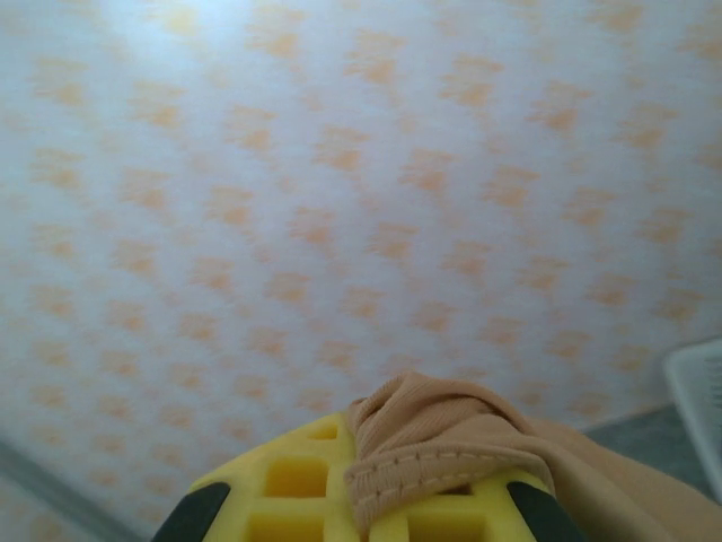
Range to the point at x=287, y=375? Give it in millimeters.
about 626 mm
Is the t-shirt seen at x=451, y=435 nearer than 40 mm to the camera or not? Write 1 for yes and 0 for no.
0
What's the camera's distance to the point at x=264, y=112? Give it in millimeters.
about 444 mm
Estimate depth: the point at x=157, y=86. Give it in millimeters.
about 432 mm
